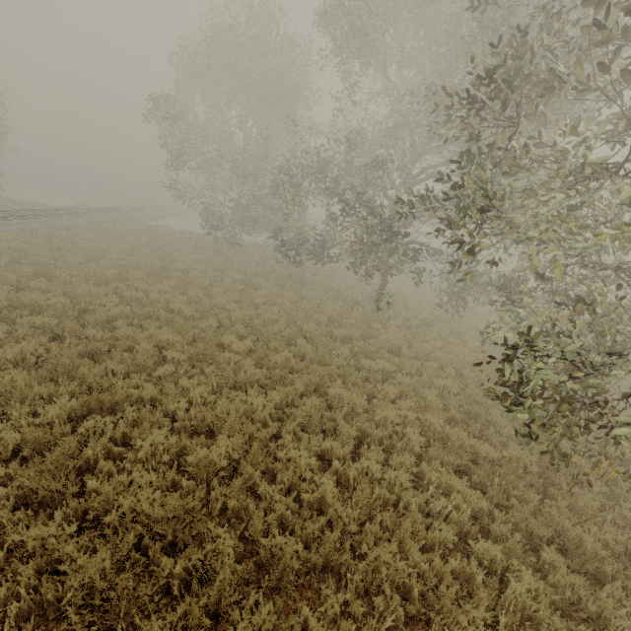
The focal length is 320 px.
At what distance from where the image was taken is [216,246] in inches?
1042

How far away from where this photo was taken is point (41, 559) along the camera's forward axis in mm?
3537

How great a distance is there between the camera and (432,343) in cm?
1305

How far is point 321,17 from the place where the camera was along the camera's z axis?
1383 centimetres

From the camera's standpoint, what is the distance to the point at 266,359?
915 cm

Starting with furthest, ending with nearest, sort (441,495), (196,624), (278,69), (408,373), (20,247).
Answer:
(278,69) → (20,247) → (408,373) → (441,495) → (196,624)

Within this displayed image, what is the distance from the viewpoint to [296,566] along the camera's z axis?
12.5ft

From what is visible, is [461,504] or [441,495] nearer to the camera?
[461,504]

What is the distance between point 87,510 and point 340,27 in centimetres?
1821

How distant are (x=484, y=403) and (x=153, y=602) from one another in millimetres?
8850

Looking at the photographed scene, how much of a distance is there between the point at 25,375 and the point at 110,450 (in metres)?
2.55

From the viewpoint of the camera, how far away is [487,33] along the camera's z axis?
31.6 ft

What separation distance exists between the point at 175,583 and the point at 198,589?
0.36 meters

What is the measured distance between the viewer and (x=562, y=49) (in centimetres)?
608

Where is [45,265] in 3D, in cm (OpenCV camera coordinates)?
(-1126, -208, 1318)

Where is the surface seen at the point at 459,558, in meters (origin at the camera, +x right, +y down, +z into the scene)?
(2.09, 3.52, 4.57)

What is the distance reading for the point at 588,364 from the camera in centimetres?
465

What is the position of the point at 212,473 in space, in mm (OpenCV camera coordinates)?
(-1667, 2561, 5105)

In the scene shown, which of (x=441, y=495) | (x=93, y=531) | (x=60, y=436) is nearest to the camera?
(x=93, y=531)

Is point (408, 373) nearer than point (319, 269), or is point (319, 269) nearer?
point (408, 373)

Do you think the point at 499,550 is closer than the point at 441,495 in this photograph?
Yes

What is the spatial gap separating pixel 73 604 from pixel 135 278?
13135mm
